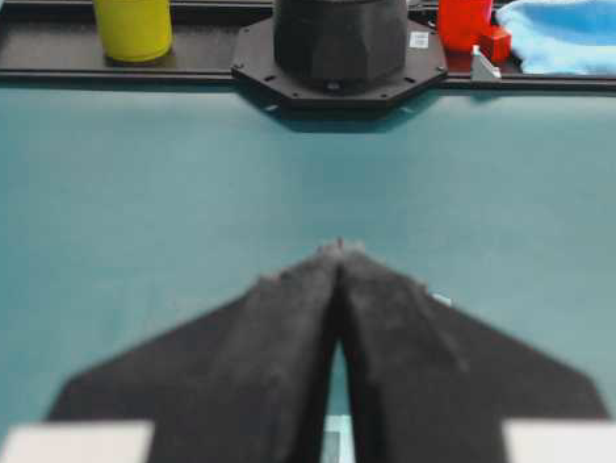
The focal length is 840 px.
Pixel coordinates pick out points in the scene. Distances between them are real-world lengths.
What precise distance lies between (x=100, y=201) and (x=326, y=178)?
0.174 m

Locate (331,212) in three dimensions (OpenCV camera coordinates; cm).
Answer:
(1.8, -1.4, 62.1)

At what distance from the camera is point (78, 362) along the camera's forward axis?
1.634ft

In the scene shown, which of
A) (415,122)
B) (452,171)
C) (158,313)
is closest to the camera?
(158,313)

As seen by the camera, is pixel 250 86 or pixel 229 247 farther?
pixel 250 86

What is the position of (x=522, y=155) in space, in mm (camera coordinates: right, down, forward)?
(178, -63, 690)

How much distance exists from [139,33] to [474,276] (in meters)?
0.448

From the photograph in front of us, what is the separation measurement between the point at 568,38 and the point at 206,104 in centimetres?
39.1

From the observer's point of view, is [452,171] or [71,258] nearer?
[71,258]

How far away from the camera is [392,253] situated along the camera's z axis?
0.579 m

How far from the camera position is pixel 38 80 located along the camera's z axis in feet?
2.659

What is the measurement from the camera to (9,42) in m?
0.891

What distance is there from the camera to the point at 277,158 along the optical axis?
2.257ft

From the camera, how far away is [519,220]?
2.005 feet

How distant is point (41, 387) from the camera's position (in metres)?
0.483

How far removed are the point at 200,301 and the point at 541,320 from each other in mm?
218

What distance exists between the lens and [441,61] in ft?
2.619

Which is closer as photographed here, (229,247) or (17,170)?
(229,247)

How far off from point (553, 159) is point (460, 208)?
0.372ft

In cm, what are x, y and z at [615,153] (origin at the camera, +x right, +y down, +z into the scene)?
(25.6, -6.5, 69.2)

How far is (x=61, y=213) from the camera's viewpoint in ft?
2.043

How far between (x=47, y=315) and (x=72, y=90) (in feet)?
1.081

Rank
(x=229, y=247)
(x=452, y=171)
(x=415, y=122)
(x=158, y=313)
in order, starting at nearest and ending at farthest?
(x=158, y=313), (x=229, y=247), (x=452, y=171), (x=415, y=122)
